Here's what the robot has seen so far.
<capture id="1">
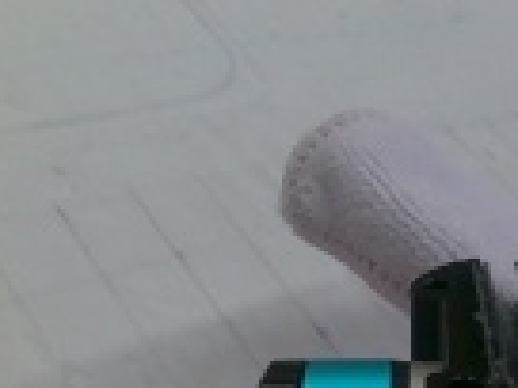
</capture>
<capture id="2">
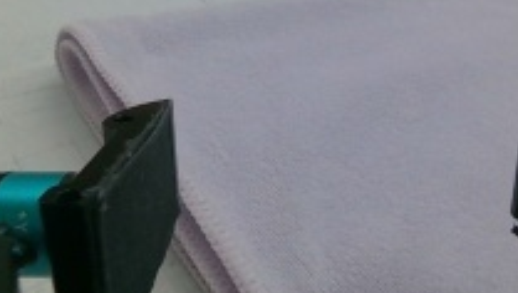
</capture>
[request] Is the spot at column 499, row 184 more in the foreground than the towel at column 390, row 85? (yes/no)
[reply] yes
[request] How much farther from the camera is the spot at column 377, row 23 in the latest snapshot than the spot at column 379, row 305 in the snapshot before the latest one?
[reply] 82 millimeters
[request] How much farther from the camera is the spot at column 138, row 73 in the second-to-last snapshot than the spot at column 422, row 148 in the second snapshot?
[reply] 40 millimeters
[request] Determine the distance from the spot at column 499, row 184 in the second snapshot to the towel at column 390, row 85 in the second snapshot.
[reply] 69 millimeters
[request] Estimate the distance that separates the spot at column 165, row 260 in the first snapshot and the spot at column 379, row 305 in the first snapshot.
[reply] 55 millimeters
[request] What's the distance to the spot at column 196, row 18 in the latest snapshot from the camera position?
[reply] 248 millimeters
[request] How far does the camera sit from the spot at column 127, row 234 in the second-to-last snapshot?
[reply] 216 millimeters
